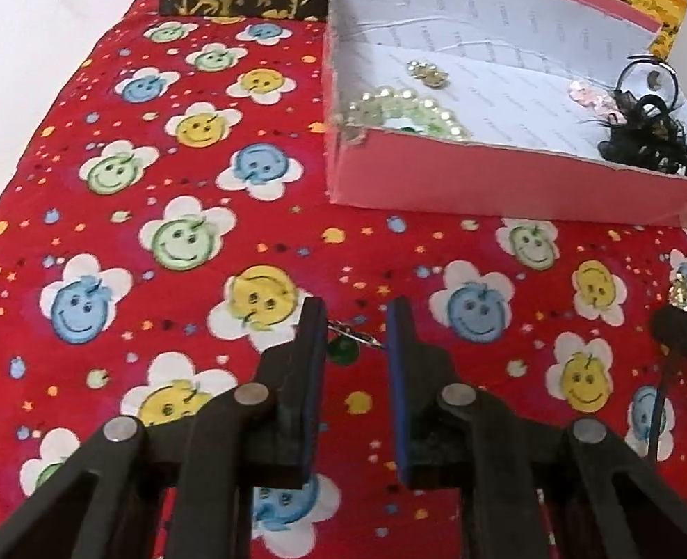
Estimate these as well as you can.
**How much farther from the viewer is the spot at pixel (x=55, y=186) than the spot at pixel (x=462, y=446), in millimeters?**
97 millimeters.

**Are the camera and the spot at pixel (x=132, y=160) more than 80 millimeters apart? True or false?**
True

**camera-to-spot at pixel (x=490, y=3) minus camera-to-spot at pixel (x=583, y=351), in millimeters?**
Looks like 76 millimeters.

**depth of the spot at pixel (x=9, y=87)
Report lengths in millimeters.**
The spot at pixel (x=9, y=87) sits about 357 millimeters away.

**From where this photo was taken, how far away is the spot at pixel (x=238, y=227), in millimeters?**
177 millimeters or so.

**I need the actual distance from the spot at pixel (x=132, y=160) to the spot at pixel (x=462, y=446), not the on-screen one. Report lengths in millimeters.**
Estimated: 192 millimeters.

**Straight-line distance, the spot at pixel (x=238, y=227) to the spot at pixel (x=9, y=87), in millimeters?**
The distance is about 446 millimeters.

